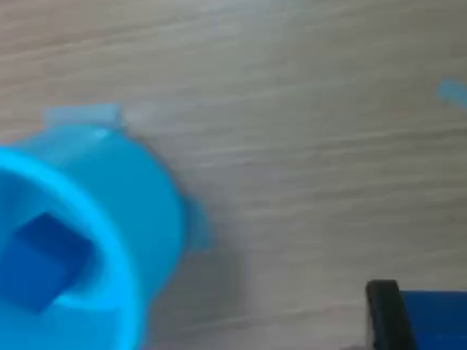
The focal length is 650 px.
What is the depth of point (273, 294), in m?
0.285
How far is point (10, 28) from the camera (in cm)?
27.8
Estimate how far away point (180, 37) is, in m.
0.270
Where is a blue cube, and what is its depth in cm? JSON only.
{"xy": [43, 259], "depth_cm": 25.7}
